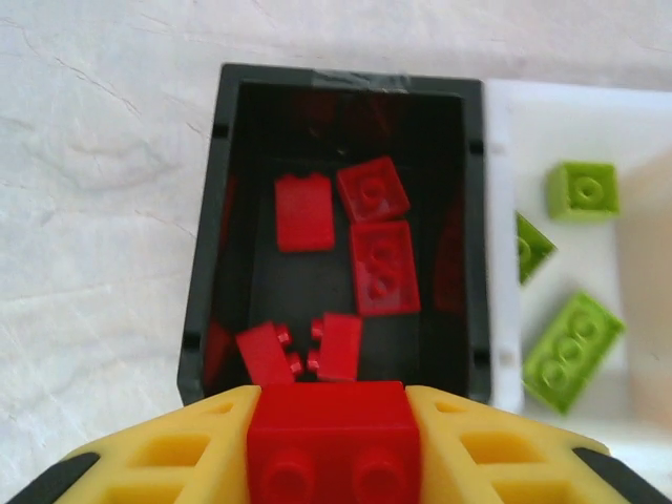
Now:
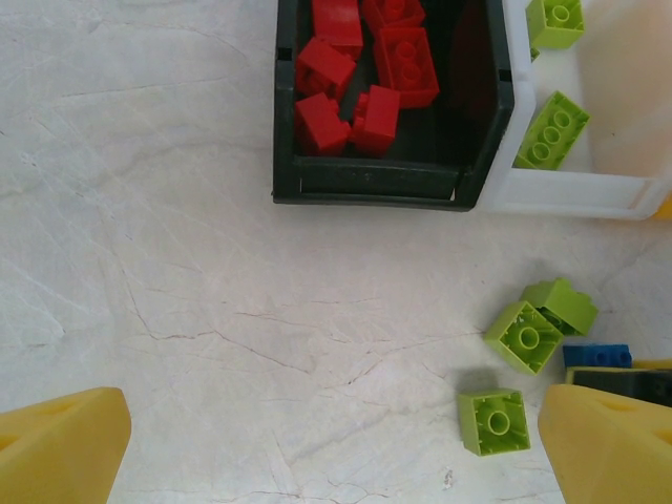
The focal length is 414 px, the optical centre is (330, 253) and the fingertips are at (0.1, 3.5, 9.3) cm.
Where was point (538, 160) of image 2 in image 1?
[550, 389]
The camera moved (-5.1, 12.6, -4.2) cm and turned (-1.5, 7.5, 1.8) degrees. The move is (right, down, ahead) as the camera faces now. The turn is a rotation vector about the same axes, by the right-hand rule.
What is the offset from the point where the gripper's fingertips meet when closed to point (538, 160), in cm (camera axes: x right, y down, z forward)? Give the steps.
Same point in image 1: (550, 389)
Lens distortion: small
Without the rotation = (550, 389) rotated by (1.5, -7.5, -1.8) degrees = (487, 364)
Shift in y = 364 − 160 = 204 px
Pixels from centre = 364 − 253 = 111 px
Depth = (focal length × move down − pixels from centre × move ahead) / shift = (414 × 12.6 − 111 × (-4.2)) / 204 = (5216.4 − (-466.2)) / 204 = 5682.6 / 204 = 27.9 cm
Right of the camera ≈ 14.2 cm
Down from the camera ≈ -6.4 cm
From the fingertips = (right, down, depth) − fingertips = (14.2, -6.4, 27.9) − (0.1, 3.5, 9.3) = (14.1, -9.9, 18.6) cm
Between the fingers? no
